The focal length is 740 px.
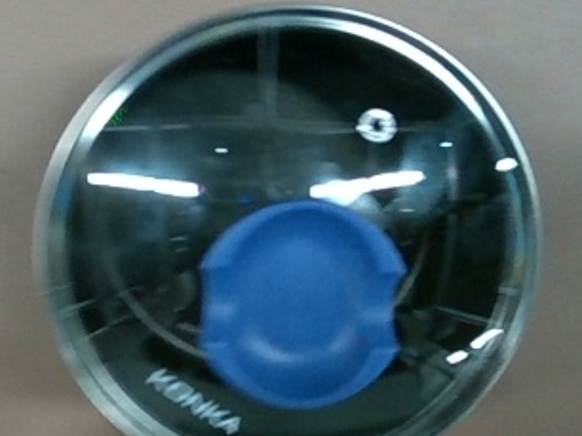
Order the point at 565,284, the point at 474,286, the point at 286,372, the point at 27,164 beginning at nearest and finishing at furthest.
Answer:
the point at 286,372
the point at 474,286
the point at 27,164
the point at 565,284

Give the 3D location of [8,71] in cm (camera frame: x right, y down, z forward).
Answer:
(-12.5, -6.5, 31.5)

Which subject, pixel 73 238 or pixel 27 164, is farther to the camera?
pixel 27 164

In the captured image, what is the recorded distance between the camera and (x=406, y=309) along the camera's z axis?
258 mm

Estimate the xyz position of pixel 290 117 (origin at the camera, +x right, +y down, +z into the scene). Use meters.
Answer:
(-0.001, -0.033, 0.249)

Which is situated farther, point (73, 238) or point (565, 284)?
point (565, 284)

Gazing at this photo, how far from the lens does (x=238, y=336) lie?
8.29 inches

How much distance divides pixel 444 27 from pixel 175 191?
154 mm

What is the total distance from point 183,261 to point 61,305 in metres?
0.047

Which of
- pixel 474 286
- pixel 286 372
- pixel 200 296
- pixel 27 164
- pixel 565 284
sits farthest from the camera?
pixel 565 284

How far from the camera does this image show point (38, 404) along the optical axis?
347 millimetres

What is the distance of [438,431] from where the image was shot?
265 mm

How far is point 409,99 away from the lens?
0.251 m

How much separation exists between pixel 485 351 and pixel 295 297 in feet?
0.290

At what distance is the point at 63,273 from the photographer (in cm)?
25.0

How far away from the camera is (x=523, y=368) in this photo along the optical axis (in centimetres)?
37.0

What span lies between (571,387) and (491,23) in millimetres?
178

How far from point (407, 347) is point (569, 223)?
137 mm

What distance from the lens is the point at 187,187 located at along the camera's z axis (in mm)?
248

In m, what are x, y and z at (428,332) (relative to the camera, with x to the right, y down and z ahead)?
(0.047, 0.040, 0.264)

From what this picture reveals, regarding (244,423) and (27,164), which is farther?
(27,164)

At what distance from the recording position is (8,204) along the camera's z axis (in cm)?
32.6
